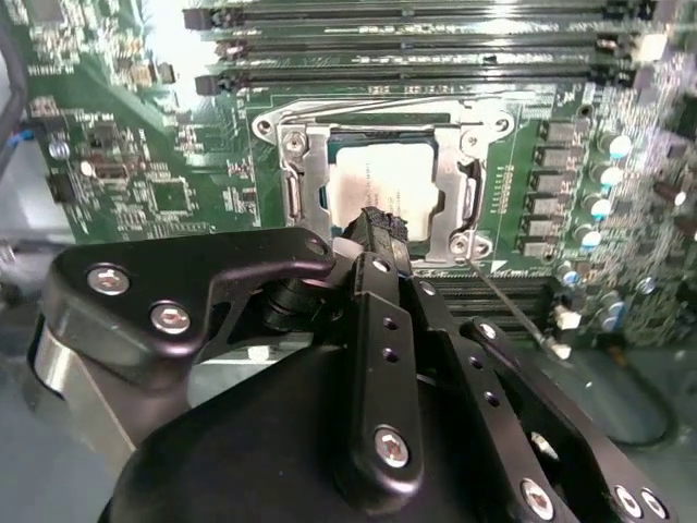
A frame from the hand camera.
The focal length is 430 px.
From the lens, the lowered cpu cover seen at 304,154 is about 17 cm away.
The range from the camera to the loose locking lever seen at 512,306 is 21 cm.
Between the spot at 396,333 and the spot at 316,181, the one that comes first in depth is the spot at 396,333.
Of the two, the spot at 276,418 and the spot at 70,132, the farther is the spot at 70,132.
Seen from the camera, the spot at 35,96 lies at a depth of 17 cm.
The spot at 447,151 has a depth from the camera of 17 cm.
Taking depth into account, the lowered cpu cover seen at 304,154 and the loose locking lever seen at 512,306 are 12 cm apart.
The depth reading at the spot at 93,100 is 17 cm.
